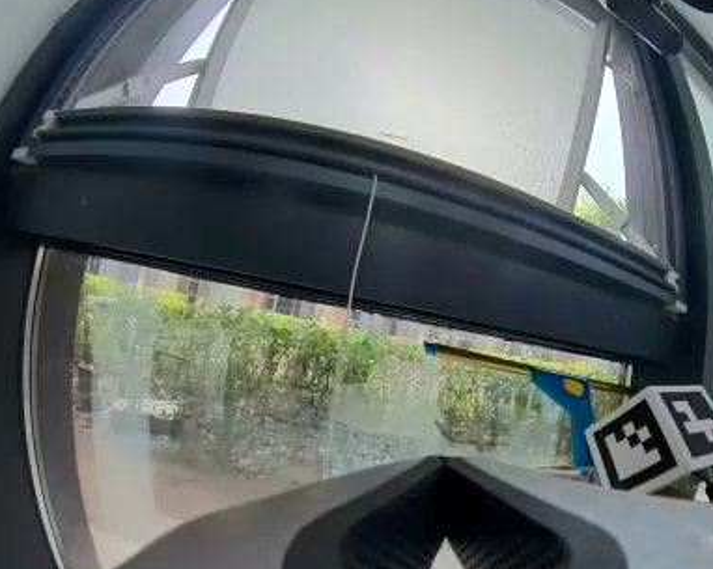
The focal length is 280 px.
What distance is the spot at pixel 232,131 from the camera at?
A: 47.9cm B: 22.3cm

B

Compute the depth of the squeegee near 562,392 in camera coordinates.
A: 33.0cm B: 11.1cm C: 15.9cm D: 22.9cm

D

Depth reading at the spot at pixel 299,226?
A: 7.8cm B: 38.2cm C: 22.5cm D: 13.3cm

C

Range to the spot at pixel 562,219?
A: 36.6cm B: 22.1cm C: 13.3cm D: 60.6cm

B

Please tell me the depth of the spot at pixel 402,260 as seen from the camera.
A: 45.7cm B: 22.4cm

B

